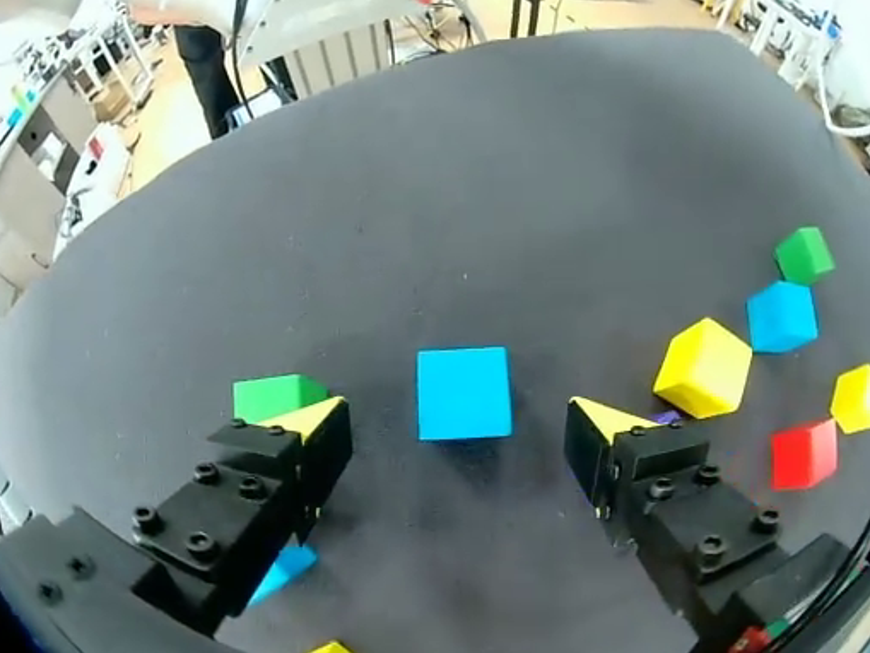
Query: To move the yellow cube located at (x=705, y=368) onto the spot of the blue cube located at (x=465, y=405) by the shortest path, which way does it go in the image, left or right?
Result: Left
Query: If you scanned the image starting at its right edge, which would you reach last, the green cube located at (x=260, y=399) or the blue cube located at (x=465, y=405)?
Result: The green cube
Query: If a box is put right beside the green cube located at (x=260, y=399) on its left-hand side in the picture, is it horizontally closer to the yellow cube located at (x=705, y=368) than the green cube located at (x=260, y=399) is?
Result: No
